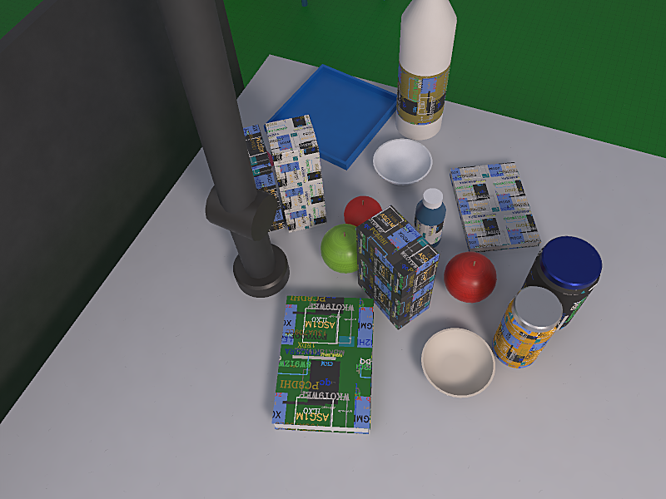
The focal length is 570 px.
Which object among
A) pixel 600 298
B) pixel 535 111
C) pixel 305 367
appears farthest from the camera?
pixel 535 111

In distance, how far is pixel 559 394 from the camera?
812 millimetres

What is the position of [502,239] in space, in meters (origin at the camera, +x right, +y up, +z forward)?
(0.279, 0.016, 0.935)

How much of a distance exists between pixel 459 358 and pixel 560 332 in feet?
0.54

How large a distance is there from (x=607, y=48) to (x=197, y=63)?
239.7 centimetres

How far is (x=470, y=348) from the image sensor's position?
84.5 cm

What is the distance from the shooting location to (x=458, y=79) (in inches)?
94.17

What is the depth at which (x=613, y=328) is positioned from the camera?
0.86 m

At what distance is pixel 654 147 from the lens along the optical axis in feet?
7.03

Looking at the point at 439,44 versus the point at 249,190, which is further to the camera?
the point at 439,44

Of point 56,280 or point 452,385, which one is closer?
point 452,385

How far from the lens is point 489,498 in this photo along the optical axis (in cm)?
74.5

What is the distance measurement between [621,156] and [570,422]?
1.687ft

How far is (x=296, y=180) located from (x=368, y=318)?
23.7cm

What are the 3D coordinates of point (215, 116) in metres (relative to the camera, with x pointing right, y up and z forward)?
(-0.126, 0.143, 0.610)

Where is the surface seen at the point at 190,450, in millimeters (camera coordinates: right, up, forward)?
(-201, -283, 799)

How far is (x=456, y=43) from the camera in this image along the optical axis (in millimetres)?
2511

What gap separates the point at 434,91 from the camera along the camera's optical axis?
982mm

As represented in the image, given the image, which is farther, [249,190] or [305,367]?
[305,367]

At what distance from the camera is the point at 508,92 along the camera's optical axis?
233.5cm

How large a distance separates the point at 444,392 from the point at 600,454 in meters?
0.22

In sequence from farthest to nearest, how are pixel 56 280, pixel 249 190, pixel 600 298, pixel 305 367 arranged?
pixel 56 280
pixel 600 298
pixel 305 367
pixel 249 190

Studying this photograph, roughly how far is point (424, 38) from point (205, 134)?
0.43 m
